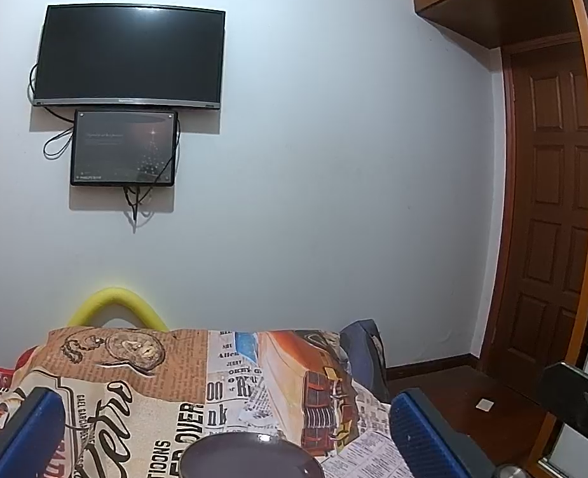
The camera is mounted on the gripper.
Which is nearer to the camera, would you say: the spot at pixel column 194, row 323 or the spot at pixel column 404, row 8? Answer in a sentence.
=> Measured from the camera, the closer of the spot at pixel column 194, row 323 and the spot at pixel column 404, row 8 is the spot at pixel column 194, row 323.
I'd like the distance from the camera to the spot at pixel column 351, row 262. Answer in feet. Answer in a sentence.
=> Seen from the camera, the spot at pixel column 351, row 262 lies at a depth of 6.0ft.
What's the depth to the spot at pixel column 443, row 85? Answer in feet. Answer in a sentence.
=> Measured from the camera, the spot at pixel column 443, row 85 is 6.5ft away.
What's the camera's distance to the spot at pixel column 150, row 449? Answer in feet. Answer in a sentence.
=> The spot at pixel column 150, row 449 has a depth from the camera of 1.6ft.
